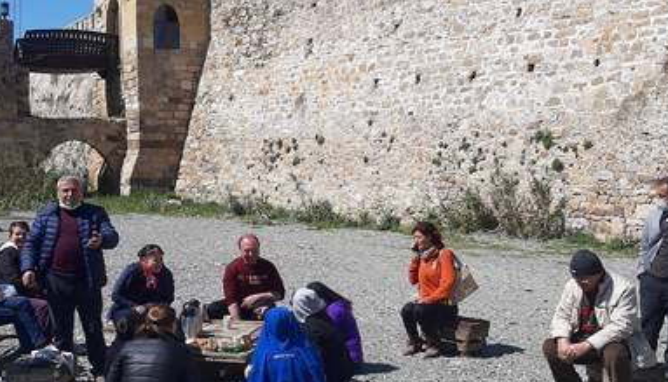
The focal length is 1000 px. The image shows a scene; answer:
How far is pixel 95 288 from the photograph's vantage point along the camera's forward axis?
6622 mm

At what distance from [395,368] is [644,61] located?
8304 mm

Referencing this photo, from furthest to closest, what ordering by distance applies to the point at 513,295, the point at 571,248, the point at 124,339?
the point at 571,248
the point at 513,295
the point at 124,339

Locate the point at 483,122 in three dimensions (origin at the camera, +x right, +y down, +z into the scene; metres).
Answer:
(2.42, -1.10, 16.28)

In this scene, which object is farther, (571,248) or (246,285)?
(571,248)

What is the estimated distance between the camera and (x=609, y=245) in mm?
13703

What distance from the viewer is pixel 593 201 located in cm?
1440

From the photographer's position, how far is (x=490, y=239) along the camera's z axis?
49.5 ft

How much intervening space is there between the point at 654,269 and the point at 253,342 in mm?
2568

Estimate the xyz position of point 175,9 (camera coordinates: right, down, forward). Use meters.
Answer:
(-3.80, -4.34, 23.70)

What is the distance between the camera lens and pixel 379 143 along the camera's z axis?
1851 centimetres

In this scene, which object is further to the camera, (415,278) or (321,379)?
(415,278)

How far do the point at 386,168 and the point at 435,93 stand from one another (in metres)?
1.78

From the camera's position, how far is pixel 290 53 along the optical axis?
825 inches

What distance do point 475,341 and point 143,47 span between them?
1750 cm

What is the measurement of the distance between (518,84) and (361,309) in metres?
7.28

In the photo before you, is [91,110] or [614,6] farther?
[91,110]

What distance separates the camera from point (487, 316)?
9.02 m

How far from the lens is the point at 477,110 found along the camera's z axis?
1642 cm

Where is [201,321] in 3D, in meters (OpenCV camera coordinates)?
(-0.90, 0.88, 6.77)

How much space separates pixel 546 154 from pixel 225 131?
31.2 feet

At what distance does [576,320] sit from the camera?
19.2 feet

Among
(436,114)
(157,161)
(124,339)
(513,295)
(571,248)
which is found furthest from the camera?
(157,161)
